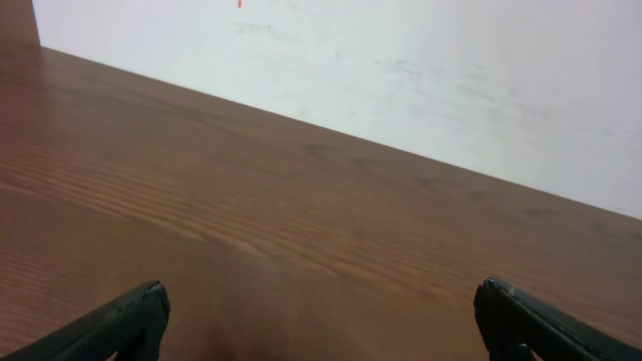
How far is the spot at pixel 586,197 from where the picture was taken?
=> roughly 25.0 inches
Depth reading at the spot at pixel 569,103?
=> roughly 21.5 inches
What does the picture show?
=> A mostly bare brown wood-grain surface with a white area behind it and two dark gripper fingers at the bottom corners.
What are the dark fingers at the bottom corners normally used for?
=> They are used for grasping and holding objects.
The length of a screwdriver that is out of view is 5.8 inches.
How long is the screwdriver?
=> 5.8 inches
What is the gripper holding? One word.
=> Nothing
